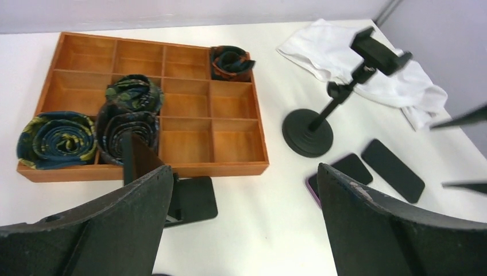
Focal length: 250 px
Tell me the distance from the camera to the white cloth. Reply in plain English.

It's 66.2 centimetres away.

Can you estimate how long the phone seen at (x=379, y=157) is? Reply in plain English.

It's 14.6 centimetres long.

